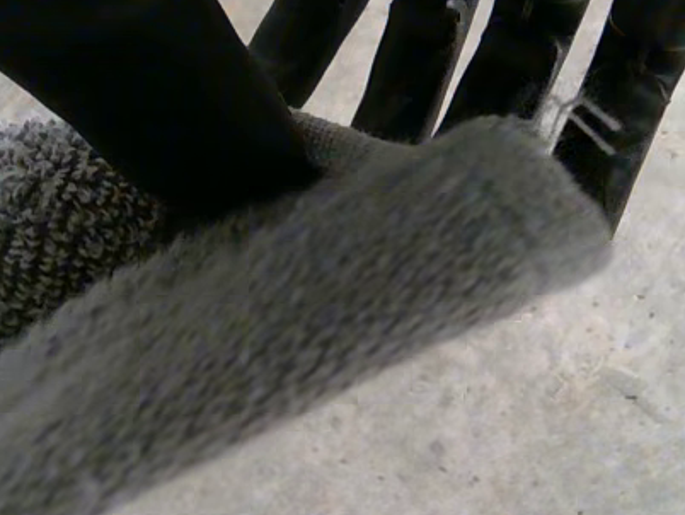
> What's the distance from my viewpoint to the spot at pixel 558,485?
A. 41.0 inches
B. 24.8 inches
B
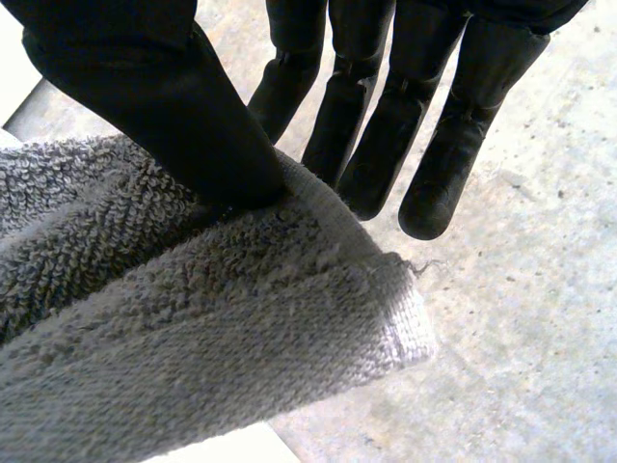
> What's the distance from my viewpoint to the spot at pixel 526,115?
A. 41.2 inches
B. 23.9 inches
B
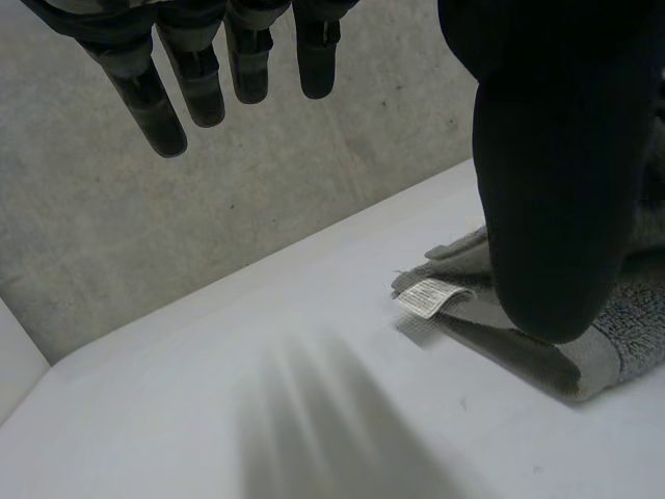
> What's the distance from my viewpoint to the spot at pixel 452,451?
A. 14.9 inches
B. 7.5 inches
B
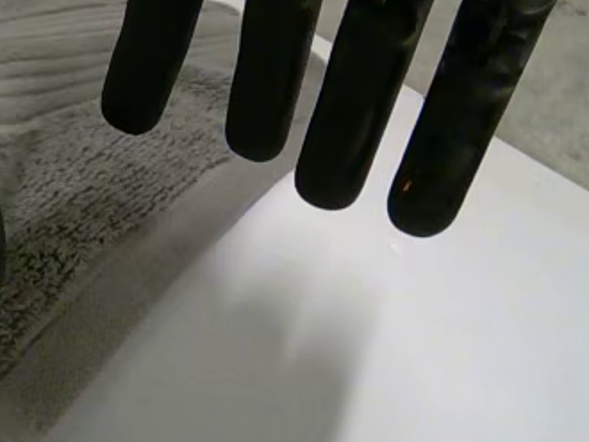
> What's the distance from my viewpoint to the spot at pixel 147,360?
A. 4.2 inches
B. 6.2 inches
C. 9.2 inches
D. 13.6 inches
B
